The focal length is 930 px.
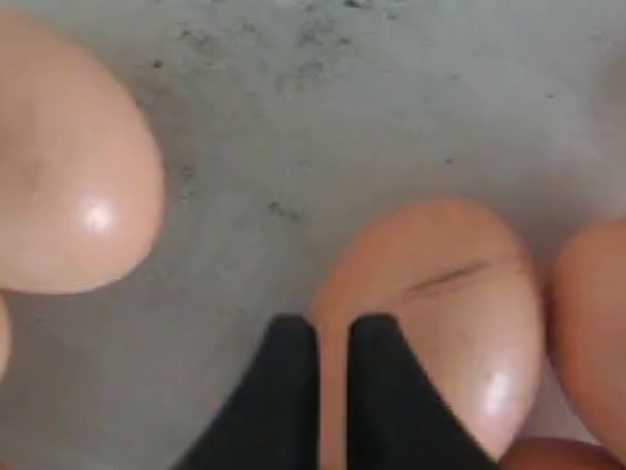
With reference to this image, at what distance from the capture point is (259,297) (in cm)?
19.4

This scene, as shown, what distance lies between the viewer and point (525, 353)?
0.517 ft

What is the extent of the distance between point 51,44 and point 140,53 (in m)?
0.031

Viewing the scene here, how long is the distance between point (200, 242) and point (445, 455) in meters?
0.112

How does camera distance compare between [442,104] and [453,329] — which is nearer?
[453,329]

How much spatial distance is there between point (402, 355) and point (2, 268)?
74mm

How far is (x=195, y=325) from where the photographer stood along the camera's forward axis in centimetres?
19.7

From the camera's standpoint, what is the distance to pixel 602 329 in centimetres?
15.8

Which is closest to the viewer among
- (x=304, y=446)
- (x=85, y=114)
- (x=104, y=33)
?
(x=304, y=446)

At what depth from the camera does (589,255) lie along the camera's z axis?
0.536ft

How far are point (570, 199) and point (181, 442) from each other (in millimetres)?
96

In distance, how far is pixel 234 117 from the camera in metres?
0.183

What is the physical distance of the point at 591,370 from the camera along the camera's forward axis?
0.524ft

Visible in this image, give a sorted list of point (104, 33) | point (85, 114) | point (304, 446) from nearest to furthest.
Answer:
point (304, 446) < point (85, 114) < point (104, 33)

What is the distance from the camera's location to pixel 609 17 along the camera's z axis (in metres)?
0.176

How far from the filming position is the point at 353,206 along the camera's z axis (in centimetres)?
18.8

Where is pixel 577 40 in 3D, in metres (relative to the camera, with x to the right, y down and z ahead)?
(0.052, -0.038, 0.177)

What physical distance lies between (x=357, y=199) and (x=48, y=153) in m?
0.067

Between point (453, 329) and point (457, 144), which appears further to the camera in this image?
point (457, 144)

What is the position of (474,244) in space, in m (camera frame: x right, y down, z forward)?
(0.027, 0.002, 0.158)

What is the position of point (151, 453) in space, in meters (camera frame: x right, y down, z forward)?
(-0.034, 0.046, 0.206)

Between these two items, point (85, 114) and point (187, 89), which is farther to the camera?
point (187, 89)

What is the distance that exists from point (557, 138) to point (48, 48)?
0.098 m
